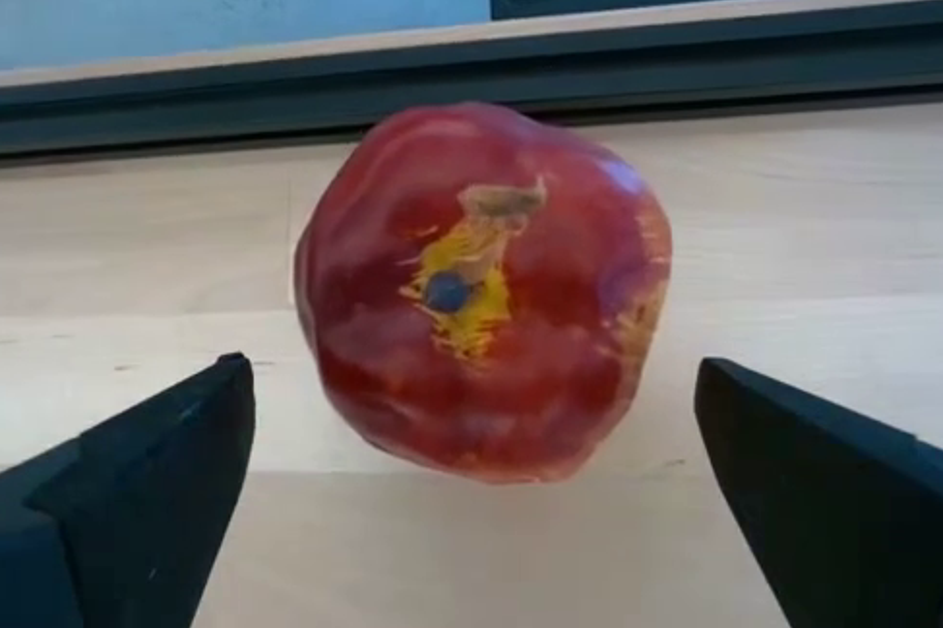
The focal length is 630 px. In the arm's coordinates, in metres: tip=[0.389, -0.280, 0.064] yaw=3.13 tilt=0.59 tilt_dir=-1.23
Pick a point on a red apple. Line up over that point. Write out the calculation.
Red apple: at (481, 291)
Where the gripper would land: (479, 387)
Error right in the image ~ 0.002 m
Error up in the image ~ 0.015 m
Image right, in the arm's axes = (cos(yaw), sin(yaw)) = (cos(3.13), sin(3.13)) = (-1.000, 0.012)
Image up, in the arm's axes = (-sin(yaw), cos(yaw)) = (-0.012, -1.000)
Move = error right * image right + error up * image up = 0.002 * (-1.000, 0.012) + 0.015 * (-0.012, -1.000) = (-0.002, -0.015) m
New position = tip + move = (0.389, -0.280) + (-0.002, -0.015) = (0.387, -0.295) m
Length of the move = sqrt((-0.002)**2 + (-0.015)**2) = 0.015 m
Lined up to begin with (within 0.02 m)? 0.015 < 0.02, so yes
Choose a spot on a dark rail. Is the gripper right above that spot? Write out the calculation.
Dark rail: at (384, 76)
Where the gripper would land: (479, 387)
Error right in the image ~ -0.034 m
Error up in the image ~ 0.093 m
Image right, in the arm's axes = (cos(yaw), sin(yaw)) = (cos(3.13), sin(3.13)) = (-1.000, 0.012)
Image up, in the arm's axes = (-sin(yaw), cos(yaw)) = (-0.012, -1.000)
Move = error right * image right + error up * image up = -0.034 * (-1.000, 0.012) + 0.093 * (-0.012, -1.000) = (0.033, -0.093) m
New position = tip + move = (0.389, -0.280) + (0.033, -0.093) = (0.422, -0.373) m
Length of the move = sqrt(0.033**2 + (-0.093)**2) = 0.099 m
Lined up (within 0.02 m)? 0.099 >= 0.02, so no
